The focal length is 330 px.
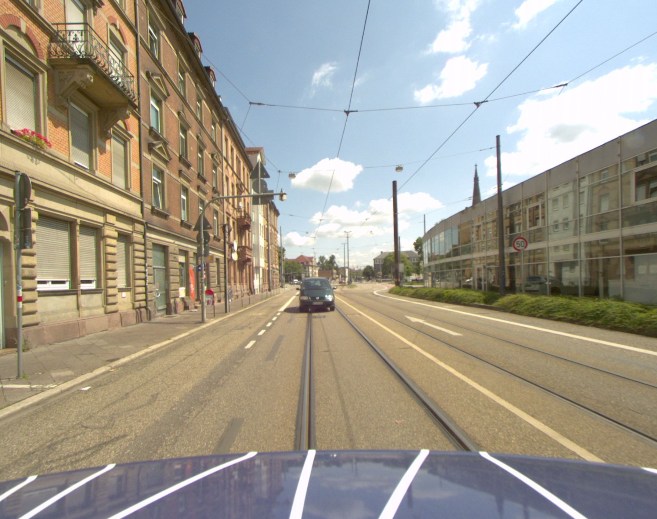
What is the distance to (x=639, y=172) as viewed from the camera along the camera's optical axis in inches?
553

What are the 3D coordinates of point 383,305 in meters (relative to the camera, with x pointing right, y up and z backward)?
(3.23, -2.82, -20.17)

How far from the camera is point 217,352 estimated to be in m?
7.97

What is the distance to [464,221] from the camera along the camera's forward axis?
2932cm

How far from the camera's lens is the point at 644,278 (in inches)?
553

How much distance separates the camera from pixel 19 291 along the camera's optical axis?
7.35 metres

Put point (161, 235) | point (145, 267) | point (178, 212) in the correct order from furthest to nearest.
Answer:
point (178, 212) > point (161, 235) > point (145, 267)

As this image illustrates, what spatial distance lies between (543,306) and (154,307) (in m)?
15.4

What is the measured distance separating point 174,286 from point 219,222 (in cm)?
977

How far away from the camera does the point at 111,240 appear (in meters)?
11.1

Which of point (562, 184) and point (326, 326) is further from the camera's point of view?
point (562, 184)

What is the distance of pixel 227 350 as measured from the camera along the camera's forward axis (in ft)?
26.7

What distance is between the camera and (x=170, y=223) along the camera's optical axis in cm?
1611

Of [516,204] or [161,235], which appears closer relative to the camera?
[161,235]

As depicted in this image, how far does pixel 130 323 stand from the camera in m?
11.8

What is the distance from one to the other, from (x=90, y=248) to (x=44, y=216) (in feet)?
7.29

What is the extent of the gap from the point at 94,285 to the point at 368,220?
53.5 feet

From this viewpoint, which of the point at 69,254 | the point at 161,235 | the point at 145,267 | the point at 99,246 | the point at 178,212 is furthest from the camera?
the point at 178,212

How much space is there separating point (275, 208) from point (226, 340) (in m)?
55.4

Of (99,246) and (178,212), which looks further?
(178,212)

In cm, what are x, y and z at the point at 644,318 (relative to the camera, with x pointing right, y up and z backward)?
(808, -154, -893)

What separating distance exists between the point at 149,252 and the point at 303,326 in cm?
741

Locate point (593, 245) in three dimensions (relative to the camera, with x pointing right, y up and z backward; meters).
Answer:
(12.71, 0.59, -16.91)
